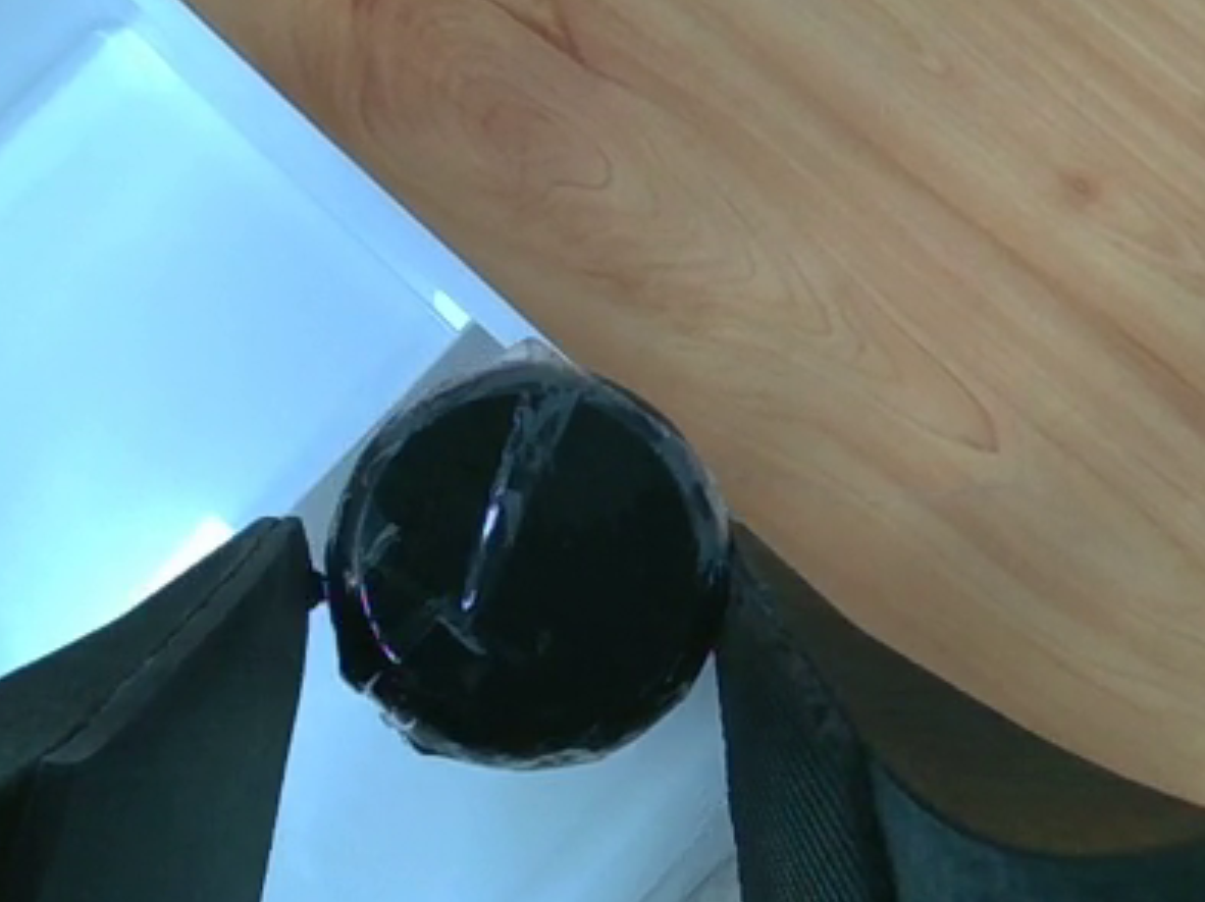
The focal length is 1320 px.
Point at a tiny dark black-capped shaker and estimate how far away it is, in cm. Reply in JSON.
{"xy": [530, 539], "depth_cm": 13.2}
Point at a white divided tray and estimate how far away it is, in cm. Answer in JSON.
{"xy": [16, 334], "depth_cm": 24.5}
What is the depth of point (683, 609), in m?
0.133
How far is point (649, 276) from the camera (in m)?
0.251
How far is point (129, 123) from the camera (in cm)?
25.2
